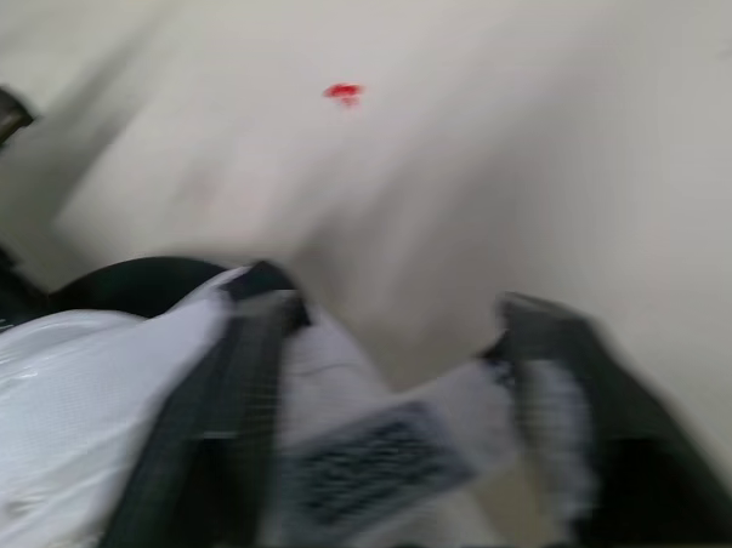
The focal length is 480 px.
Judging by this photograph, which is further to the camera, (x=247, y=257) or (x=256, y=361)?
(x=247, y=257)

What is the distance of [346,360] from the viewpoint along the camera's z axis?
0.377 ft

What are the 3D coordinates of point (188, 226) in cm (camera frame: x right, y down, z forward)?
(-6.2, -1.7, 16.3)

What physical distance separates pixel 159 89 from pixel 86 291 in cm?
8.8

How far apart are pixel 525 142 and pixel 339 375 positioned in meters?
0.093

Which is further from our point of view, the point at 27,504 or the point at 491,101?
the point at 491,101

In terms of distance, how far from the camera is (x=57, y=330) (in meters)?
0.111

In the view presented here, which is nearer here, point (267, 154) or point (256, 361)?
point (256, 361)

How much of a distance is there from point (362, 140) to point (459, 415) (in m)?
0.102

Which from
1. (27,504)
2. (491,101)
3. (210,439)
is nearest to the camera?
(210,439)

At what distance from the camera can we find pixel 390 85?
16.4 cm

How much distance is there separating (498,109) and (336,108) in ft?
0.180

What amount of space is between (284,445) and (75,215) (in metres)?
0.150

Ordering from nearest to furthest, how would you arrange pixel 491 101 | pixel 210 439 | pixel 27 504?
pixel 210 439
pixel 27 504
pixel 491 101

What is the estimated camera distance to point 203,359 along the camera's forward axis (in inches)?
2.89

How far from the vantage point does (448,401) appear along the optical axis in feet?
0.295

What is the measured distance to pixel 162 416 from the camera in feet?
0.218

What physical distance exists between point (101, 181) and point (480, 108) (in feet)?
0.468

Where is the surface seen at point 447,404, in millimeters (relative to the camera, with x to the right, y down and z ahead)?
(15, 25, 89)

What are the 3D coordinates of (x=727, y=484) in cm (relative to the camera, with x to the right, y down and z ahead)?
(4.9, 2.9, 6.4)

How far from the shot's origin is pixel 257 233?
15.6cm

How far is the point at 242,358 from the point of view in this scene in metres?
0.072

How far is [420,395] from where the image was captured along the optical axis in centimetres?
9.2
